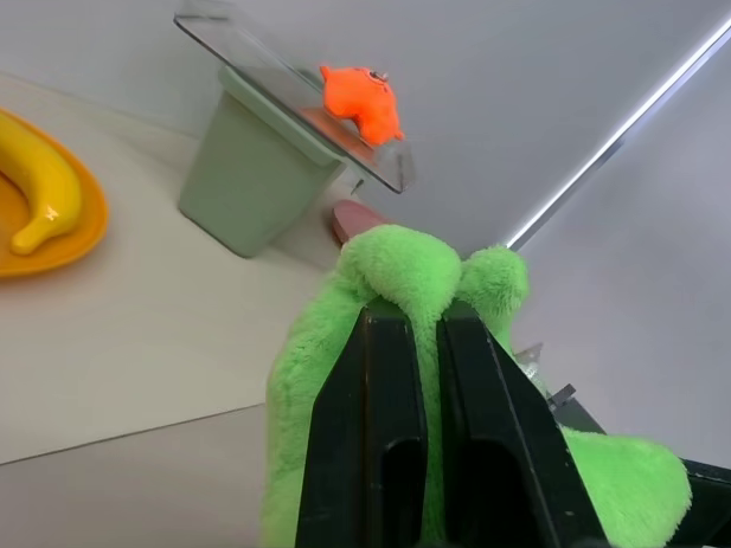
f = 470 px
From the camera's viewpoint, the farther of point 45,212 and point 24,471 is point 45,212.
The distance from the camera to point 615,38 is 888 mm.
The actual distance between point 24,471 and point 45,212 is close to 173 mm.
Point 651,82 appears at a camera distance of 1024 mm.
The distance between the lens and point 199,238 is 465 mm.
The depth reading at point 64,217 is 326 mm.
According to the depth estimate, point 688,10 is 930 mm from the camera.
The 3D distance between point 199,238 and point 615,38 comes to 878 mm.
